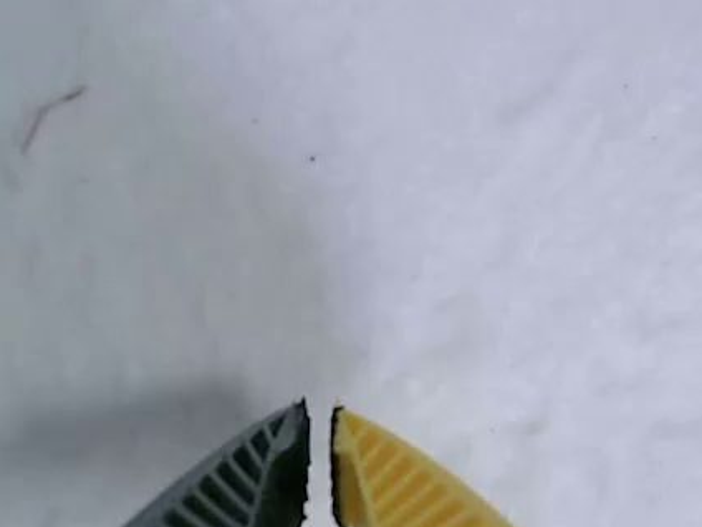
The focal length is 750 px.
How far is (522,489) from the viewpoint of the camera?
14.4 centimetres

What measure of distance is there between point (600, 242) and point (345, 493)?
80mm

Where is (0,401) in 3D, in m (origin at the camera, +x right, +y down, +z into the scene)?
(-0.061, 0.024, 0.130)

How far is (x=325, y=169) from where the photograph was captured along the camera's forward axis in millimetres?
149

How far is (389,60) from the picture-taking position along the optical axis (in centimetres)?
15.6

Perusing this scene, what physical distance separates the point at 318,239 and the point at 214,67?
3.9 cm

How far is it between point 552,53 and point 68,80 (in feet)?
0.323

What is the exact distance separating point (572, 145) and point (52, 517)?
0.409ft

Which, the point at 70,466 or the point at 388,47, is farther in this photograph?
the point at 388,47

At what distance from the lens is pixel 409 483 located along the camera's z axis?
0.350 feet

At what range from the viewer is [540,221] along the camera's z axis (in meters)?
0.156

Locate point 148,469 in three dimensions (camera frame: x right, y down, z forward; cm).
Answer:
(-3.6, 3.7, 13.2)

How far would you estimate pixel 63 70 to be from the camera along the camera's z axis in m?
0.144

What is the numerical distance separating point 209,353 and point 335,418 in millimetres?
27

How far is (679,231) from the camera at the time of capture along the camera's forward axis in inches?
6.35

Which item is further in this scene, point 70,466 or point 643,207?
point 643,207

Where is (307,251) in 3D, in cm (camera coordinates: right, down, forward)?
(-0.8, -0.2, 14.5)

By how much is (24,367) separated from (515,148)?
0.342 ft

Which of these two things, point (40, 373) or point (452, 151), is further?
point (452, 151)

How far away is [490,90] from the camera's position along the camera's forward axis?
159mm

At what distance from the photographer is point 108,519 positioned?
129 millimetres
